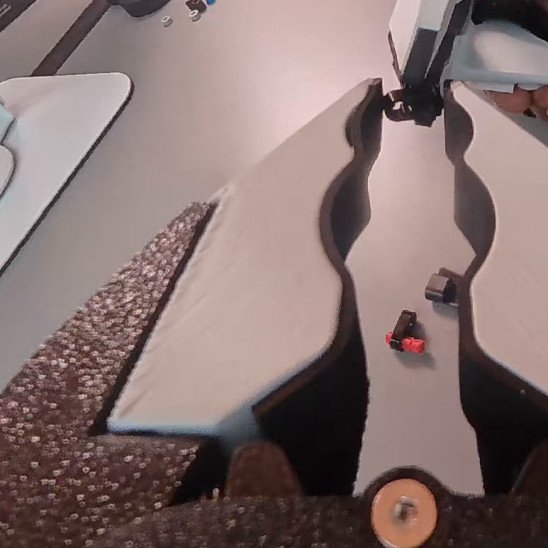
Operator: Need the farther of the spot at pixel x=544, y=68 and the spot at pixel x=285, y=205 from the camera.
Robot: Looks like the spot at pixel x=544, y=68.
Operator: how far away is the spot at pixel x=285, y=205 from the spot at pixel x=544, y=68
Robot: About 0.123m apart.
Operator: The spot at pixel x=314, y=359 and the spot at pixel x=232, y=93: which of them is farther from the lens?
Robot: My answer is the spot at pixel x=232, y=93.
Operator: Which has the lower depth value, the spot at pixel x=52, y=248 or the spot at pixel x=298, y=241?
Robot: The spot at pixel x=298, y=241 is nearer the lens.
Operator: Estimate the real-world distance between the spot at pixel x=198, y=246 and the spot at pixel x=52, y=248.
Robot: Best guess: 0.292m.
